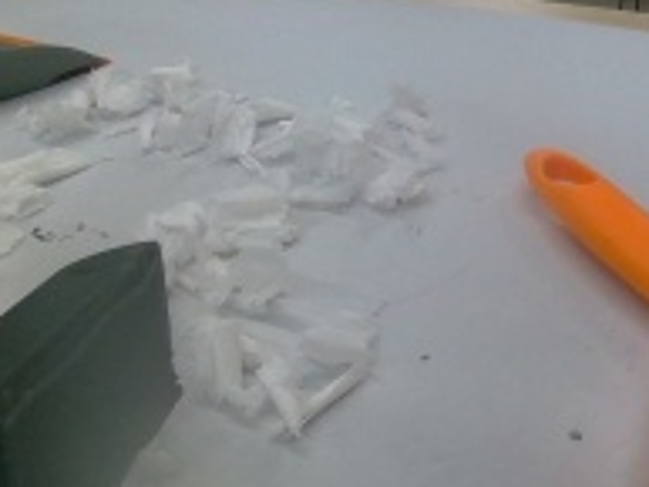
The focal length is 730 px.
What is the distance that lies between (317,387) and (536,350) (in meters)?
0.060

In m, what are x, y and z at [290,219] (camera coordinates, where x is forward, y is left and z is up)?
(0.265, 0.011, 0.009)

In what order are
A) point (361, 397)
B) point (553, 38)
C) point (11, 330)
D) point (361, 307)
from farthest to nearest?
point (553, 38)
point (361, 307)
point (361, 397)
point (11, 330)

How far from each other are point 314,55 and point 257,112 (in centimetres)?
7.7

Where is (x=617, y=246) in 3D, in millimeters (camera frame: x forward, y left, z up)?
(211, -88, -1)

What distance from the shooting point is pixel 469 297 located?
0.218 metres

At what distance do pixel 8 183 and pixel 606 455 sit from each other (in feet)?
0.834

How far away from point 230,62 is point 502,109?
162 mm

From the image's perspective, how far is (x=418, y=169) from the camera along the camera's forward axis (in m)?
0.286

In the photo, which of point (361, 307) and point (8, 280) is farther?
point (8, 280)

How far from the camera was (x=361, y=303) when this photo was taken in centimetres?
22.1

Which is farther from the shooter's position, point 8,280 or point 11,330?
point 8,280

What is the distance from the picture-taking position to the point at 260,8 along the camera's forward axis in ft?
1.622

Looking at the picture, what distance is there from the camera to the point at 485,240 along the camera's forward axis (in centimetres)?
24.2

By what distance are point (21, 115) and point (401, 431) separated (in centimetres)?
27.7

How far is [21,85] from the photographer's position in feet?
1.297

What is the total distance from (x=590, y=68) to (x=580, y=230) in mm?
167

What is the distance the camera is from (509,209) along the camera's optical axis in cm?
25.7

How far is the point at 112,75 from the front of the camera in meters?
0.410

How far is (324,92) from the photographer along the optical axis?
36.4 cm

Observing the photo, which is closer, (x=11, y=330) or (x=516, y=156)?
(x=11, y=330)

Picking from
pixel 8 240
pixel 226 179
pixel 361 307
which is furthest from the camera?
pixel 226 179

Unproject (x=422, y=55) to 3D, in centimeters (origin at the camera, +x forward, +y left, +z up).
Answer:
(39.3, -5.4, 10.3)
